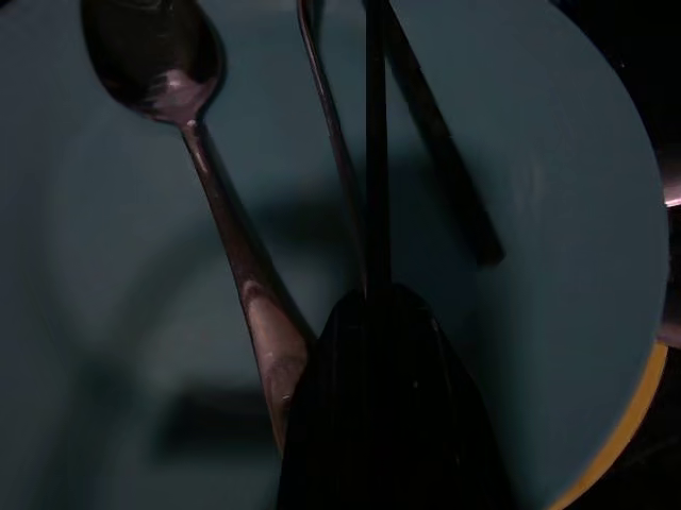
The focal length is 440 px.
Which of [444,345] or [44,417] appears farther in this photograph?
[44,417]

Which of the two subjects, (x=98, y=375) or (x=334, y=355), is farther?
(x=98, y=375)

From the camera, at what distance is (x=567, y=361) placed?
0.102m

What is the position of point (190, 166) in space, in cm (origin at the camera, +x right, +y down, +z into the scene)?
(-4.7, -2.6, 13.3)

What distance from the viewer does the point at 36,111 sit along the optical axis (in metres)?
0.131

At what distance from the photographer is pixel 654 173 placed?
112 millimetres

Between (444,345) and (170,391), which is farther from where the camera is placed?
(170,391)

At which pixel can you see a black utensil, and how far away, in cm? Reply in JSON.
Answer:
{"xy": [372, 138], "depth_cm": 12.1}

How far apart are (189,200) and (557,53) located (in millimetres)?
117

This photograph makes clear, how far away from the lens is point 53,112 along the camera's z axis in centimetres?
13.1

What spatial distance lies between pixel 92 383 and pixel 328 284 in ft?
0.221

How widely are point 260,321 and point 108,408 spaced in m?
0.045

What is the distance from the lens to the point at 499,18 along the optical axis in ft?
0.428

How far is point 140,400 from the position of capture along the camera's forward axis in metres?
0.112

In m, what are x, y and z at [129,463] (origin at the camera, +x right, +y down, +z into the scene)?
(-0.051, 0.051, 0.103)

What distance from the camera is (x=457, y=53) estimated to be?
0.132m

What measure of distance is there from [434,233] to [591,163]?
46 mm

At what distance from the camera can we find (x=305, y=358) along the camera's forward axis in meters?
0.103

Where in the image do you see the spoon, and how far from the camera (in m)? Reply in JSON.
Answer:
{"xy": [176, 86], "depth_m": 0.124}
